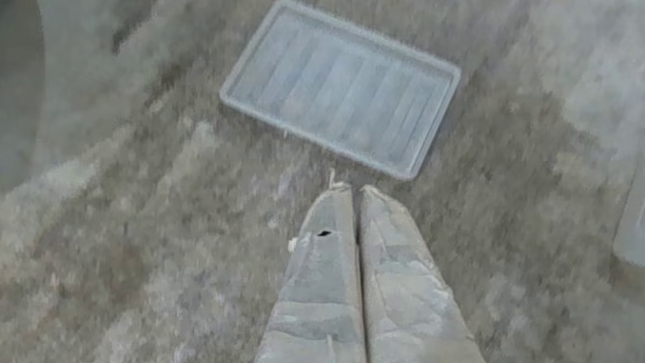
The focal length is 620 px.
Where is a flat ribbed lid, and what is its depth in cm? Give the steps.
Pixel: (341, 88)
Edges: (246, 45), (439, 127)
Apparent span = √((439 − 246)² + (127 − 45)²) = 210 px
Real span ≈ 27.5 cm
Depth = focal length × real span ÷ apparent span = 620 × 27.5 ÷ 210 = 81.2 cm
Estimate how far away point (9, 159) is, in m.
0.752
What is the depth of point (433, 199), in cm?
74.9
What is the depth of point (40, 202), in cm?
73.3
